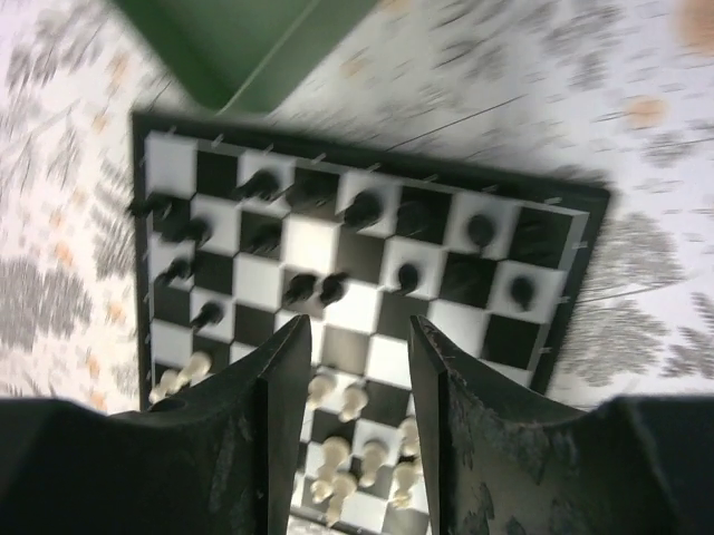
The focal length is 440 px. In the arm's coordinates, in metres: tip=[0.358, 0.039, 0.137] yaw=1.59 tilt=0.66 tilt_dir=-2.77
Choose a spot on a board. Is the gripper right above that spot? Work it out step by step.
Board: at (580, 201)
Going straight down, the gripper lands at: (407, 259)
Gap right in the image ~ 0.088 m
Gap up in the image ~ 0.035 m
Image right, in the arm's axes = (cos(yaw), sin(yaw)) = (cos(1.59), sin(1.59)) = (-0.019, 1.000)
Image up, in the arm's axes = (-sin(yaw), cos(yaw)) = (-1.000, -0.019)
Move = gap right * image right + gap up * image up = 0.088 * (-0.019, 1.000) + 0.035 * (-1.000, -0.019) = (-0.037, 0.087) m
New position = tip + move = (0.358, 0.039) + (-0.037, 0.087) = (0.321, 0.126) m
Length of the move = sqrt((-0.037)**2 + 0.087**2) = 0.095 m
Lined up (within 0.02 m)? 0.095 >= 0.02, so no
